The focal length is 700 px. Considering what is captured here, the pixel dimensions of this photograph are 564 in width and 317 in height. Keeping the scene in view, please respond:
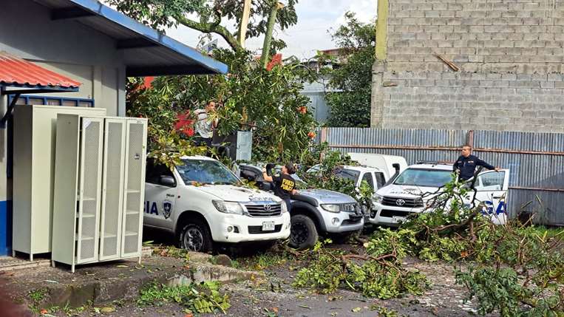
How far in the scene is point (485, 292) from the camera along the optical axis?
25.6 feet

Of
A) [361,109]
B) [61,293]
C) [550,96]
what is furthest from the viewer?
[361,109]

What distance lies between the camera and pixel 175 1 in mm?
15539

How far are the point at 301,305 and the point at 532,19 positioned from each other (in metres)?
15.2

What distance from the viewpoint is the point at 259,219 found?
37.9ft

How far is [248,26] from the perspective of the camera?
2608cm

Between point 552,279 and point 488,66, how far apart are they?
13.9 meters

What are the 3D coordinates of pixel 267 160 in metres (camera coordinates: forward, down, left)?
(16.20, 0.05, 0.33)

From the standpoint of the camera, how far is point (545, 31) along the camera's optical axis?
2070 cm

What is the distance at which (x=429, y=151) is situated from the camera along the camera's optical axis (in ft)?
66.4

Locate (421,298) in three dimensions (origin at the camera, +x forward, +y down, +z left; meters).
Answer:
(9.52, 1.91, -1.91)

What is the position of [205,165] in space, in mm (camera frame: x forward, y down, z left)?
(12938, 123, 1412)

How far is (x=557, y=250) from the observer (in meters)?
10.4

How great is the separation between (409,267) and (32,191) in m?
6.28

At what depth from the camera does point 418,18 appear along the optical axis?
21.6 metres

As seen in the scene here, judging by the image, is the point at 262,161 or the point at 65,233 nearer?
the point at 65,233

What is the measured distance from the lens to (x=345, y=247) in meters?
14.0

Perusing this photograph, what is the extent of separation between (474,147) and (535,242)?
34.3 feet

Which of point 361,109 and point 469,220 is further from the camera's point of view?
point 361,109

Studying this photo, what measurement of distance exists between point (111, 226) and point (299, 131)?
768 cm

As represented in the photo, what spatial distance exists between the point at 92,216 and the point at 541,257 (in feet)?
18.9

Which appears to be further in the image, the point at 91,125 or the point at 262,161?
the point at 262,161

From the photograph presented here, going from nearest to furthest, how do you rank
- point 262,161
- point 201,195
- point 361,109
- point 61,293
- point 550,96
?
point 61,293, point 201,195, point 262,161, point 550,96, point 361,109
